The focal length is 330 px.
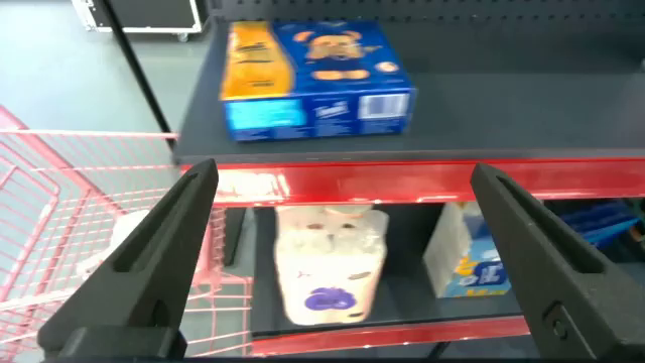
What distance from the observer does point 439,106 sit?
0.321m

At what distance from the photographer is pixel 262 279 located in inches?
25.04

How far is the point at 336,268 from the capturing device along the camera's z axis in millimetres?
463

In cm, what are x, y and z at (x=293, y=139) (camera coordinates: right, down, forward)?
(-2.3, -4.0, 28.6)

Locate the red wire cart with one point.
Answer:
[82, 232]

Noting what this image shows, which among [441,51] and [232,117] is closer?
[232,117]

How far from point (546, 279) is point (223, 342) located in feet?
3.570

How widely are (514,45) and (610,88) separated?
0.116 m

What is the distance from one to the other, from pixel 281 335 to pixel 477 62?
513 mm

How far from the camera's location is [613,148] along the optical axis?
28.5 centimetres

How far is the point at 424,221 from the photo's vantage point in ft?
2.353

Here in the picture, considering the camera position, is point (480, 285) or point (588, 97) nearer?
point (588, 97)

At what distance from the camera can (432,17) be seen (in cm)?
46.4

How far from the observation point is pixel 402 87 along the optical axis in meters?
0.261

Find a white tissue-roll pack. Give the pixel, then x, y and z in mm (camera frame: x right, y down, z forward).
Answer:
(331, 264), at (16, 109, 459)

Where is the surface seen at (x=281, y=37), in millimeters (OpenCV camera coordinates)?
(-37, -146, 323)

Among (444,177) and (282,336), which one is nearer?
(444,177)

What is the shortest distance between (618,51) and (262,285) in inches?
25.30

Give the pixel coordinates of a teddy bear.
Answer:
(317, 74)

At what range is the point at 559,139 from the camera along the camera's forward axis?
0.291 meters
